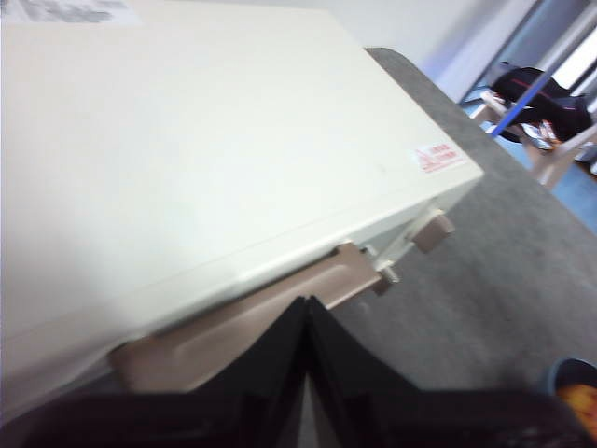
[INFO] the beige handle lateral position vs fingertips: 1.2in to the left.
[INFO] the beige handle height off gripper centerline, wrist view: 1.4in down.
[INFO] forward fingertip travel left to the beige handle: 2.0in.
